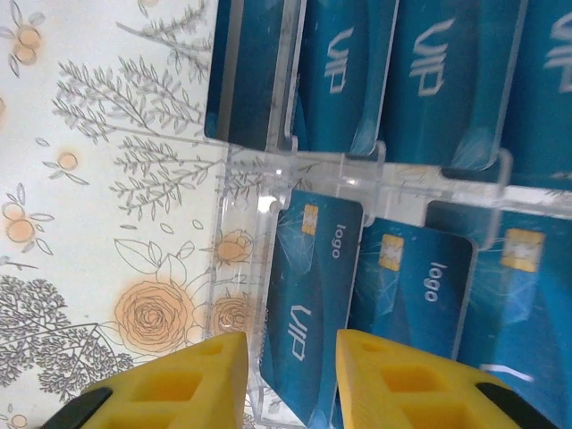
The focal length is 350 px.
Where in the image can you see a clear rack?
(260,175)

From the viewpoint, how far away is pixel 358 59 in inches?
4.55

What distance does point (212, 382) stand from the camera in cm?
6.5

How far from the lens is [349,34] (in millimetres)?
119

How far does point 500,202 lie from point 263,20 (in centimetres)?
11.5

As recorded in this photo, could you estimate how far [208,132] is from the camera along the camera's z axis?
0.410 feet

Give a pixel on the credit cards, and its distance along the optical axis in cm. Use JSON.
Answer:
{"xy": [313, 295], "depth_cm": 12.8}

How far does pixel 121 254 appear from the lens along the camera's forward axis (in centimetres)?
17.6

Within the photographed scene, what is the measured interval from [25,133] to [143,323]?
11.0 centimetres

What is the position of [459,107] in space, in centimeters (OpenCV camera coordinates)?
(4.8, -3.0, 9.7)

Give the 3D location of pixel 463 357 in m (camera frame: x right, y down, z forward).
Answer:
(0.053, 0.043, 0.105)

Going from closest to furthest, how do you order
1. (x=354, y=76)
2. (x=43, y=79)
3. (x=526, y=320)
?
(x=526, y=320) < (x=354, y=76) < (x=43, y=79)

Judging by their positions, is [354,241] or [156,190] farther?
[156,190]

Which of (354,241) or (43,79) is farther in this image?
(43,79)

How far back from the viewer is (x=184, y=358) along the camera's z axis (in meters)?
0.074

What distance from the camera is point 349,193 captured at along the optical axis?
11.9cm

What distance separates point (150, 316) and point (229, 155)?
0.307ft

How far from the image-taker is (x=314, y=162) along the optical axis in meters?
0.130

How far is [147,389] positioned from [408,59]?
113mm
